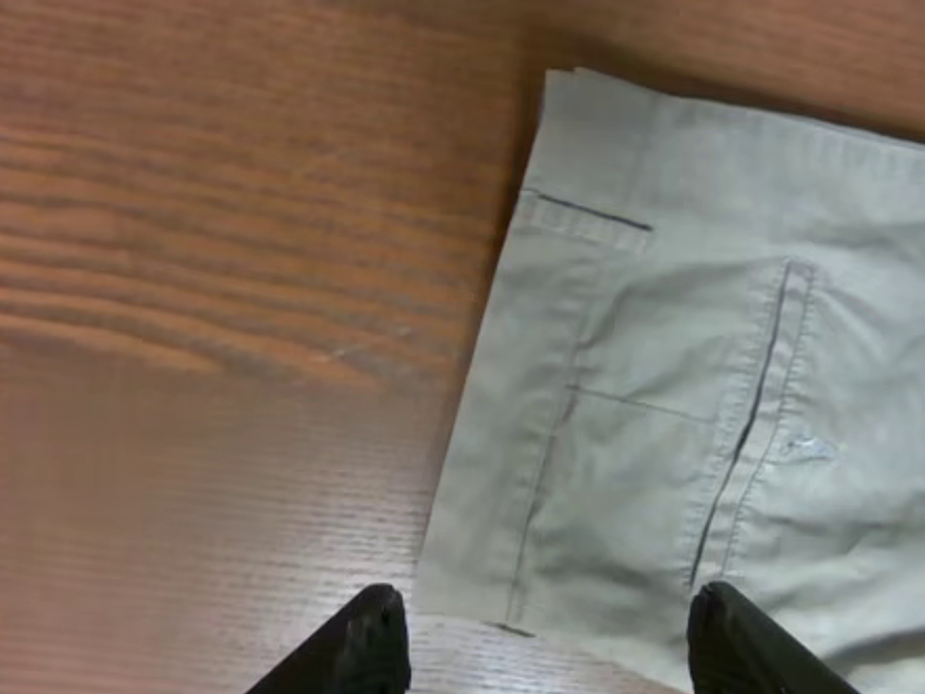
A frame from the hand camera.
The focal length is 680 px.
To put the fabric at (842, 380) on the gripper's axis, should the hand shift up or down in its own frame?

down

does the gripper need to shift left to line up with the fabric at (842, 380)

no

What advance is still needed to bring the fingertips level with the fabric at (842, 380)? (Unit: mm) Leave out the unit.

190

